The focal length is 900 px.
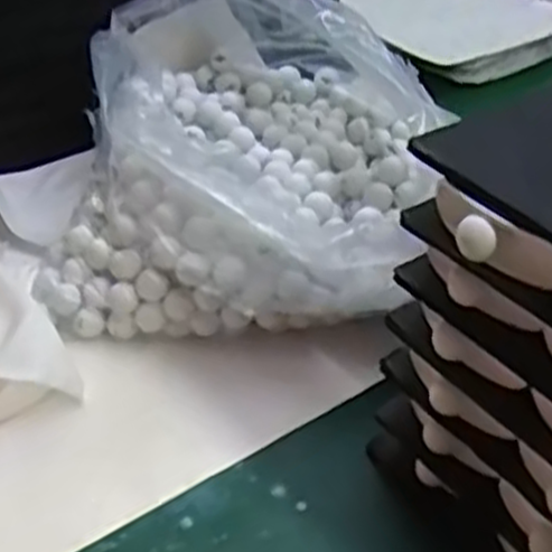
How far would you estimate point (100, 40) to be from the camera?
0.544 metres

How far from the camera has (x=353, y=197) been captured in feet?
1.681

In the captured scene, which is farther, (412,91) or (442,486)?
(412,91)

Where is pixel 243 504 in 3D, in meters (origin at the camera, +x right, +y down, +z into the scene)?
(-0.014, 0.099, 0.390)

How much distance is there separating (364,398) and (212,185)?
0.419 ft

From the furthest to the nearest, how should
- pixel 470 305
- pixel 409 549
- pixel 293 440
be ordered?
pixel 293 440 → pixel 409 549 → pixel 470 305

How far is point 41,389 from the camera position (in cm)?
42.0

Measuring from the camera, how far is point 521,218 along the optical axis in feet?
0.937

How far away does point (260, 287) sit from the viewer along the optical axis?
44.3 centimetres

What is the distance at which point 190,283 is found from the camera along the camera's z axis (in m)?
0.450

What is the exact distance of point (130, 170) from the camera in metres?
0.463

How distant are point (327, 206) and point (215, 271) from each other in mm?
83

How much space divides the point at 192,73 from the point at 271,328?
8.51 inches

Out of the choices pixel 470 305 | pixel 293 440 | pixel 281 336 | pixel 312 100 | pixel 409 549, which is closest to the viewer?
pixel 470 305

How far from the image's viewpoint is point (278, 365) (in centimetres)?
46.0

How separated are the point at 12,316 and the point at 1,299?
0.069 ft

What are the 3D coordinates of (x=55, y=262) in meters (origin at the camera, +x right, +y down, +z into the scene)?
(-0.116, -0.007, 0.473)

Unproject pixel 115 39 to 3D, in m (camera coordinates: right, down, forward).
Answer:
(-0.098, -0.145, 0.553)

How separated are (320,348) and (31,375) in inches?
5.78

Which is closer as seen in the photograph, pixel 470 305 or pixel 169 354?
pixel 470 305

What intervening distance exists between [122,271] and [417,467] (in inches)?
7.01

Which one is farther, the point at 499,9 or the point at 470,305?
the point at 499,9

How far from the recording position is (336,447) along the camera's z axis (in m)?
0.421
